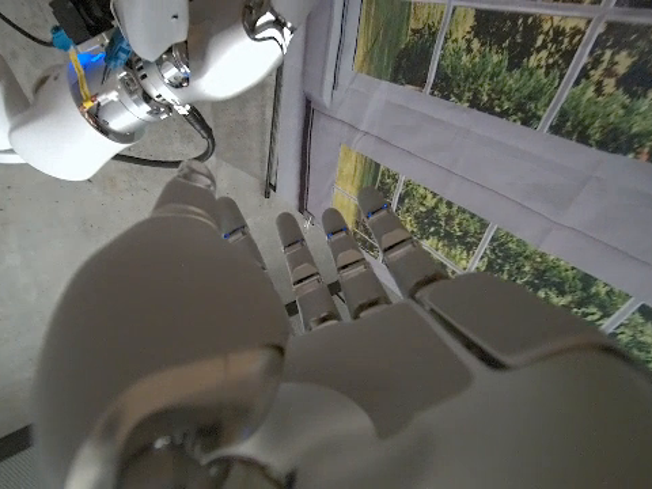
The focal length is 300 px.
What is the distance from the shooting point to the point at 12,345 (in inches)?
33.19

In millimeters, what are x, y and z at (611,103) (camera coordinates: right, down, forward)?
(340, -155, 407)

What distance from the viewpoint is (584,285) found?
0.489 metres

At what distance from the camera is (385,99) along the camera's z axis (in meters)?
0.639

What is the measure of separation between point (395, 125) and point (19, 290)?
108.1 cm

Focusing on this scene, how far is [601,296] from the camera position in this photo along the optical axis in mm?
480

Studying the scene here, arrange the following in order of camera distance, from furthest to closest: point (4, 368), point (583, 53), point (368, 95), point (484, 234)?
point (4, 368) > point (368, 95) > point (484, 234) > point (583, 53)

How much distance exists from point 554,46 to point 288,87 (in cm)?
60.0

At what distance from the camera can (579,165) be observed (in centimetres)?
44.8

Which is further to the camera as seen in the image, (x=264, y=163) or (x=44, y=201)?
(x=264, y=163)

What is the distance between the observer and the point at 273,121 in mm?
950

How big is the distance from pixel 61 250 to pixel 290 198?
0.689 m

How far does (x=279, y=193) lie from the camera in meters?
1.065

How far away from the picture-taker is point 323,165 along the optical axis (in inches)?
33.12

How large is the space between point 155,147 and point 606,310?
3.463 ft

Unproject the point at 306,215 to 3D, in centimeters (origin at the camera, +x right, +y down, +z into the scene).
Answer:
(-7.0, -8.7, 98.7)

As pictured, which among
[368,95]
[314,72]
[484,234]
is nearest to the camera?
[484,234]

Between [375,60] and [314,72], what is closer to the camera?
[375,60]

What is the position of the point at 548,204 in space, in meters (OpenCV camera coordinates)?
(0.326, -0.054, 0.490)

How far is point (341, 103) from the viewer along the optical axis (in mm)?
725

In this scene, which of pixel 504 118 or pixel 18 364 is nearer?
pixel 504 118

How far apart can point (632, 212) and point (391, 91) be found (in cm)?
40.1

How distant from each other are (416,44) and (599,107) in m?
0.284
